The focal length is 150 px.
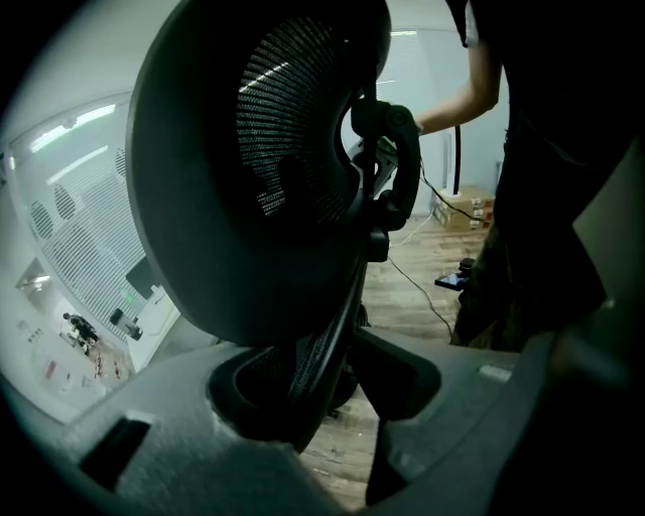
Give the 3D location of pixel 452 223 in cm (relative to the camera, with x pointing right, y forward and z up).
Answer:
(148.6, 142.6, 37.9)

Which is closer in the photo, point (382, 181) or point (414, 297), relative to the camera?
point (382, 181)

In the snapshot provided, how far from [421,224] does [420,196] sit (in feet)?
1.310

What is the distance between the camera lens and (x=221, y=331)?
0.061 meters

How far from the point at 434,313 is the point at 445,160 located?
1824 millimetres

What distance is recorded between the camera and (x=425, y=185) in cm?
164.3

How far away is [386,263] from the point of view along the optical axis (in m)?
1.426

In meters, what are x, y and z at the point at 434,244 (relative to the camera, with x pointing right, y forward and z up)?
(1.197, 1.415, 0.125)

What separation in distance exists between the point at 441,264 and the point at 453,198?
79.4 cm

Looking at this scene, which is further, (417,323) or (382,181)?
(417,323)

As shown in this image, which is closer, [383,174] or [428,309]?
[383,174]

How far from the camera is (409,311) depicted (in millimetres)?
1005

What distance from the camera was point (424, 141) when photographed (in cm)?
135.6

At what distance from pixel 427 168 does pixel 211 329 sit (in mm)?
2308

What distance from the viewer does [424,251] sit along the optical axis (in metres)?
1.387

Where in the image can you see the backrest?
(273, 170)

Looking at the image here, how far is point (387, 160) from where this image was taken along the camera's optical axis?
26.0cm

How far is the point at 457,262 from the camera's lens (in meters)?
1.162
